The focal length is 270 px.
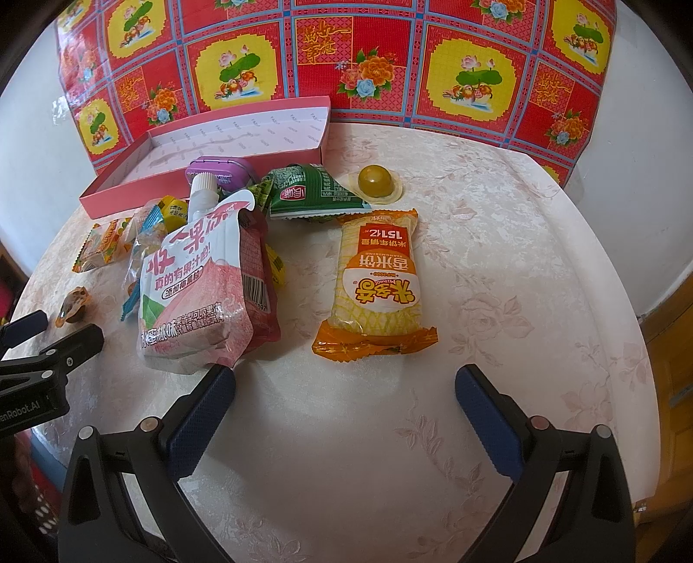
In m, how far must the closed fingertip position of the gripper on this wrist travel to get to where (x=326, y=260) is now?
0.059

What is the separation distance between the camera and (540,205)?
0.660 ft

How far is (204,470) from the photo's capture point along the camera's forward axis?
3.26 inches

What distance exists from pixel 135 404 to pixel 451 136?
1.272 feet

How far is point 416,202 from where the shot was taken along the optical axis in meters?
0.188

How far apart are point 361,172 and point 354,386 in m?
0.150

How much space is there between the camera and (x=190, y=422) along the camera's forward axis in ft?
0.217

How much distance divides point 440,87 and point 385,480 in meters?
0.370

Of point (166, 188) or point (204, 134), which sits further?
point (204, 134)

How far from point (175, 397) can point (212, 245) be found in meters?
0.075

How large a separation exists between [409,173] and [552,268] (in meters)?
0.142

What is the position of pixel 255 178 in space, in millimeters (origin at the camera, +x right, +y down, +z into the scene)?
(-56, -69, 146)

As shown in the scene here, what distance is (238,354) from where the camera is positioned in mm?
89

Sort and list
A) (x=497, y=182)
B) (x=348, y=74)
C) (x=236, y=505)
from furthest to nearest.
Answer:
1. (x=348, y=74)
2. (x=497, y=182)
3. (x=236, y=505)

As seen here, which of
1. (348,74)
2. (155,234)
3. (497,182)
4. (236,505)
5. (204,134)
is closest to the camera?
(236,505)

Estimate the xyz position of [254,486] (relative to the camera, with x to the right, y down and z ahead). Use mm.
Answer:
(-38, 80, 82)

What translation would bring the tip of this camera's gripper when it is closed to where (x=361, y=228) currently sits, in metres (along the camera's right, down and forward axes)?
(0.006, -0.070, 0.010)

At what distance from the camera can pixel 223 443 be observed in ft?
0.300

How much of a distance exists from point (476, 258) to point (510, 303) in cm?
3.7

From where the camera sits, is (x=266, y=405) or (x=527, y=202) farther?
(x=527, y=202)

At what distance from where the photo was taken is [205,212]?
114 millimetres

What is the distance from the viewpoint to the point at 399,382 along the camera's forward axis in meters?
0.111

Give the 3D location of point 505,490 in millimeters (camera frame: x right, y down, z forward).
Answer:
(70, 89, 77)

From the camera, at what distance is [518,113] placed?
240mm

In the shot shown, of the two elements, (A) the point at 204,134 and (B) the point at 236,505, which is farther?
(A) the point at 204,134

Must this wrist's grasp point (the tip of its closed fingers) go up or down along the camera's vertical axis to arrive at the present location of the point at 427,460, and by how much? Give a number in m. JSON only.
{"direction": "down", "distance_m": 0.034}

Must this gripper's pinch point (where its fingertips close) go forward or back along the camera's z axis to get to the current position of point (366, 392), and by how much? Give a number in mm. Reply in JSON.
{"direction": "back", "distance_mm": 21}
